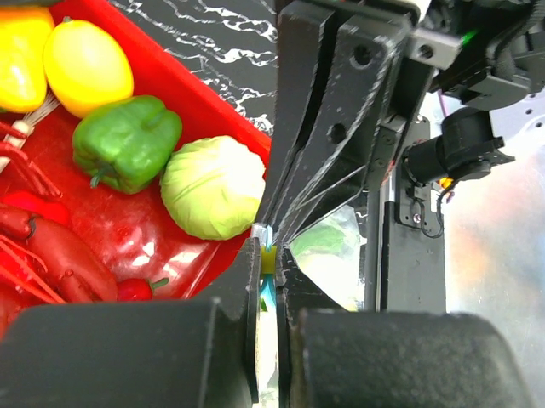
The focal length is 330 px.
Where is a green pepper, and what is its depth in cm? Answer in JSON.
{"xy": [125, 140], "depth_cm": 27.0}
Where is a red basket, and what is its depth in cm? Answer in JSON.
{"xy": [129, 229], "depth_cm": 32.3}
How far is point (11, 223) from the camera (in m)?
0.217
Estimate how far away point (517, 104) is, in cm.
36.6
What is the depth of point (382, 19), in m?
0.122
